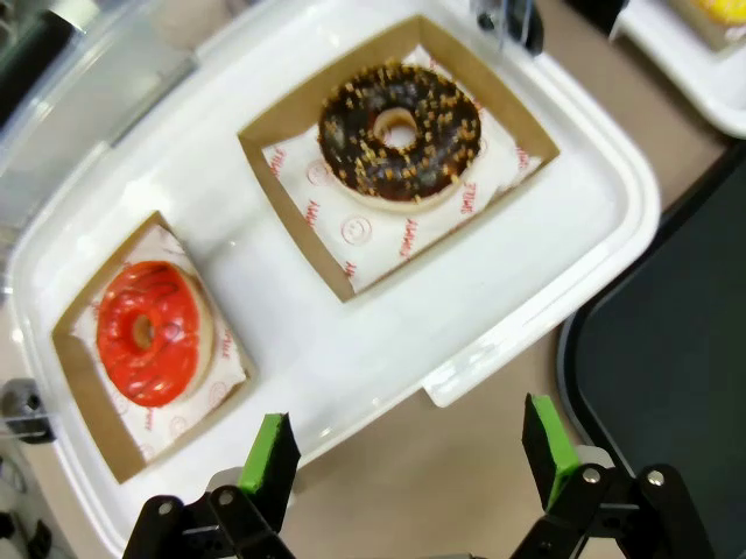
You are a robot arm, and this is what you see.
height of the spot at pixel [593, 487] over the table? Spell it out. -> one hundred forty-seven millimetres
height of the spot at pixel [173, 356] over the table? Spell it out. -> forty millimetres
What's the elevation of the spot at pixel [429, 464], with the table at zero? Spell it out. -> zero millimetres
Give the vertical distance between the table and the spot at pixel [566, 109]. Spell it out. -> twenty-two millimetres
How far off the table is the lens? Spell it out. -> two hundred forty-five millimetres
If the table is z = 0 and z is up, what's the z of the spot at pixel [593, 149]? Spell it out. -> eighteen millimetres
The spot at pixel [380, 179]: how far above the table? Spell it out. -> forty-two millimetres
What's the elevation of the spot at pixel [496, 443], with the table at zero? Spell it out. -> zero millimetres
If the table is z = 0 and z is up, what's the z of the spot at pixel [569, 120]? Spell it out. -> twenty-one millimetres
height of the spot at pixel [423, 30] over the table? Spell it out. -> twenty-eight millimetres
